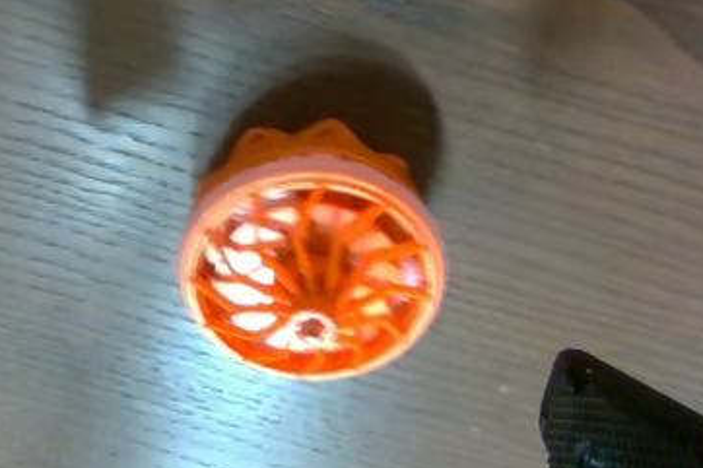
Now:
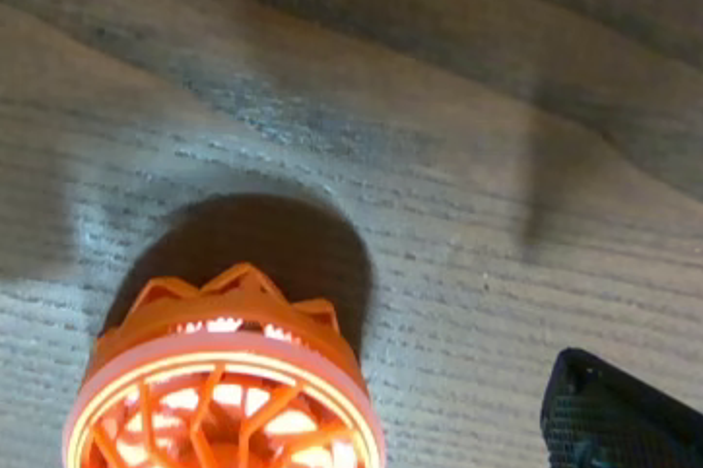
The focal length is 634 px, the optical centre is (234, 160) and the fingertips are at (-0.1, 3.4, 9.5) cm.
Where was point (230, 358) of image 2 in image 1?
[329, 178]
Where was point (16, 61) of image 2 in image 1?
out of view
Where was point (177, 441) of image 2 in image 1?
[278, 251]
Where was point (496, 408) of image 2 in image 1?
[535, 266]
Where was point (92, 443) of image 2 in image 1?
[205, 248]
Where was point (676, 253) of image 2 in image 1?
out of view
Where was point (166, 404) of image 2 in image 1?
[271, 218]
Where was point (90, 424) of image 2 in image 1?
[203, 231]
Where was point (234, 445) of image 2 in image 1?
[324, 255]
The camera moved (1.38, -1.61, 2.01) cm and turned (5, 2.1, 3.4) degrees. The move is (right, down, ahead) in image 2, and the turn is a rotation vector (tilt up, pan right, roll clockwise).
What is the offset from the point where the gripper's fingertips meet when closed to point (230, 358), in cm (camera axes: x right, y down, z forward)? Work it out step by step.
In image 1: (329, 178)
Lens distortion: small
Corrected for the turn = (329, 178) rotated by (-5, -2.1, -3.4) degrees = (308, 228)
Parallax in y = 228 - 358 = -130 px
Pixels from centre = 228 - 160 = 68 px
Depth = (focal length * move down - pixels from centre * move ahead) / parallax = (634 * (-1.61) - 68 * 2.01) / (-130) = (-1020.74 - 136.68) / (-130) = -1157.42 / (-130) = 8.9 cm
Right of the camera = (x - centre x) * depth / focal length = (230 - 234) * 8.9 / 634 = -0.1 cm
Down from the camera = (y - centre y) * depth / focal length = (358 - 160) * 8.9 / 634 = 2.8 cm
From the fingertips = (right, down, depth) - fingertips = (-0.1, 2.8, 8.9) - (-0.1, 3.4, 9.5) = (0.0, -0.6, -0.6) cm
Would the fingertips close on that exact spot? yes
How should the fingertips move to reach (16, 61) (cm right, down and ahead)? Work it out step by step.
In image 1: out of view, so can't triangulate
Depth by eye: about 9.8 cm
Right of the camera = (x - centre x) * depth / focal length = (16 - 234) * 9.8 / 634 = -3.4 cm
Down from the camera = (y - centre y) * depth / focal length = (61 - 160) * 9.8 / 634 = -1.5 cm
From the fingertips = (right, down, depth) - fingertips = (-3.4, -1.5, 9.8) - (-0.1, 3.4, 9.5) = (-3.3, -4.9, 0.3) cm
Would the fingertips close on that exact spot? no
